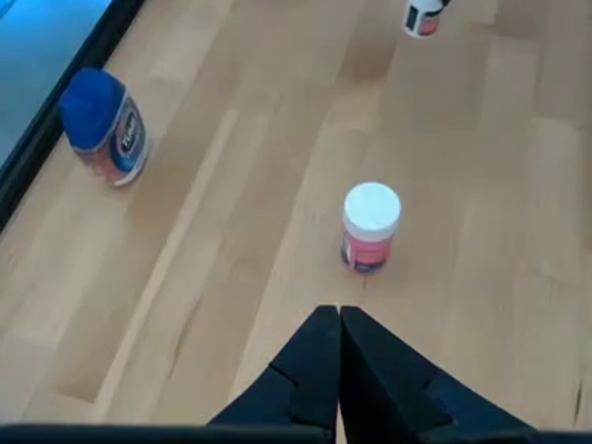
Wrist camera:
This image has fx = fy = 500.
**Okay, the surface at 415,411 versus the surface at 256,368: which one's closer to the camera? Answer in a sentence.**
The nearer one is the surface at 415,411.

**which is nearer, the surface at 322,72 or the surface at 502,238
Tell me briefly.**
the surface at 502,238

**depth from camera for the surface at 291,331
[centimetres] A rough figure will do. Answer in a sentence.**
The camera is 38 cm from the surface at 291,331.

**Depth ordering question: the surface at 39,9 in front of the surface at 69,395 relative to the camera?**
no

